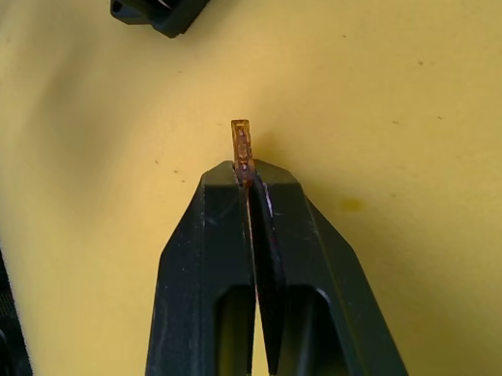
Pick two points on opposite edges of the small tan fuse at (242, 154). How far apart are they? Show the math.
Physical span ≈ 1.8 cm
Edge pixels: (240, 120), (245, 186)
Apparent span = √((245 − 240)² + (186 − 120)²) = 66 px
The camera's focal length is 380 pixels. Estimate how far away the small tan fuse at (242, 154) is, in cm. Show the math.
Distance from the camera = focal length × physical span ÷ apparent span = 380 × 1.8 ÷ 66 = 10.4 cm
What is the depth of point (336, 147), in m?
0.089
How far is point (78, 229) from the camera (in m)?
0.153
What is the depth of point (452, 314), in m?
0.071
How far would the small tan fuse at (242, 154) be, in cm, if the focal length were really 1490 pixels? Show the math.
Distance from the camera = focal length × physical span ÷ apparent span = 1490 × 1.8 ÷ 66 = 40.6 cm
